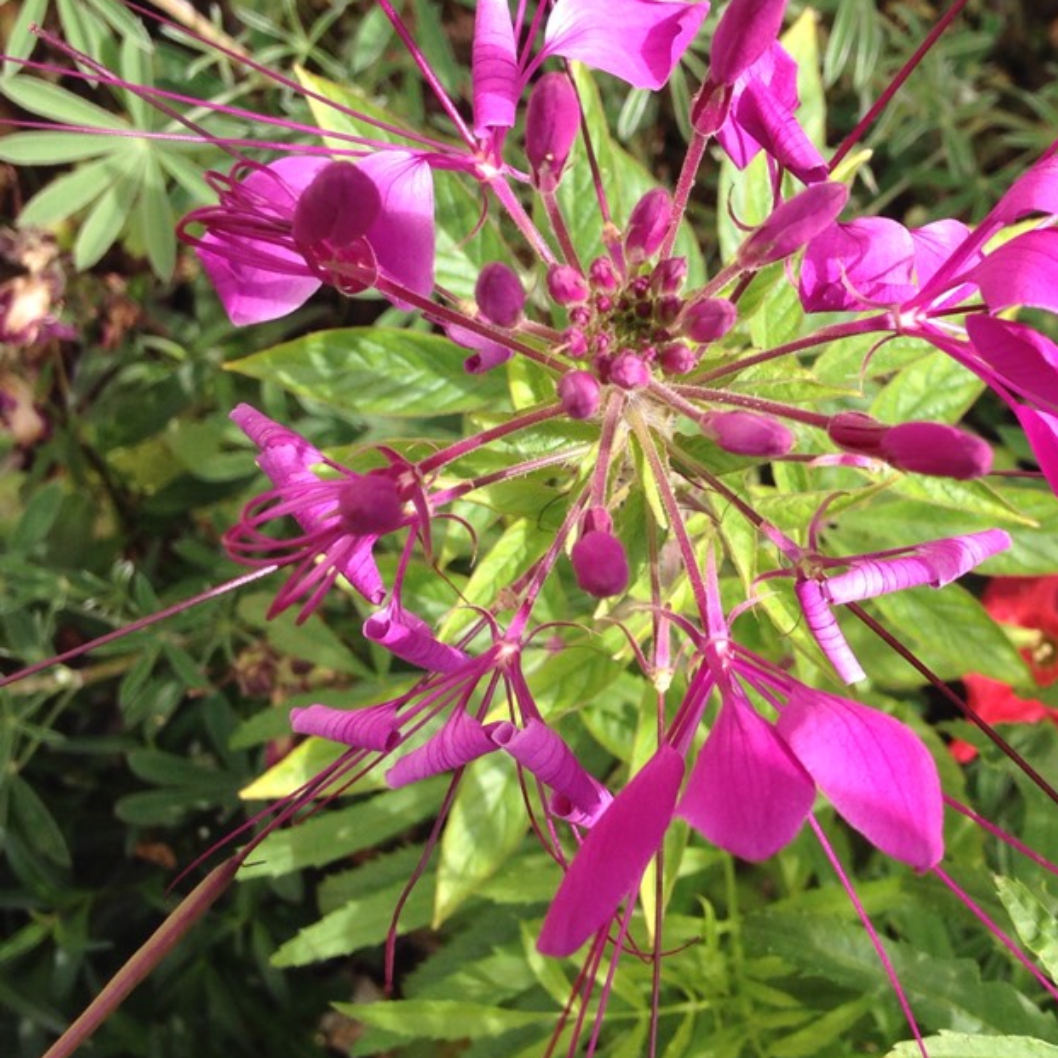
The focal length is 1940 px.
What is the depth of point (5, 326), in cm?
34.1
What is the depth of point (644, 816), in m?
0.198
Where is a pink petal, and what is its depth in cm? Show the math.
Position in the image: (614, 856)
Edges: (549, 954), (677, 752)
Size in the image = sqrt((677 - 549)^2 + (954 - 752)^2) = 239 px
Actual size ≈ 2.4 cm
Depth = focal length * actual size / size in the image = 1940 * 2.4 / 239 = 19.5 cm
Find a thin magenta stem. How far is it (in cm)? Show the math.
Position in the image: (799, 346)
Edges: (692, 379), (891, 317)
Size in the image = sqrt((891 - 692)^2 + (379 - 317)^2) = 208 px
Actual size ≈ 2.4 cm
Depth = focal length * actual size / size in the image = 1940 * 2.4 / 208 = 22.4 cm
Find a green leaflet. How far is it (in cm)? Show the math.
Position in the image: (377, 372)
Edges: (230, 362), (503, 385)
Size in the image = sqrt((503 - 230)^2 + (385 - 362)^2) = 274 px
Actual size ≈ 3.8 cm
Depth = focal length * actual size / size in the image = 1940 * 3.8 / 274 = 26.9 cm
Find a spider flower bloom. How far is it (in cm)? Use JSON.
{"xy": [1031, 283], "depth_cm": 20.0}
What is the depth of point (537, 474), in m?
0.237
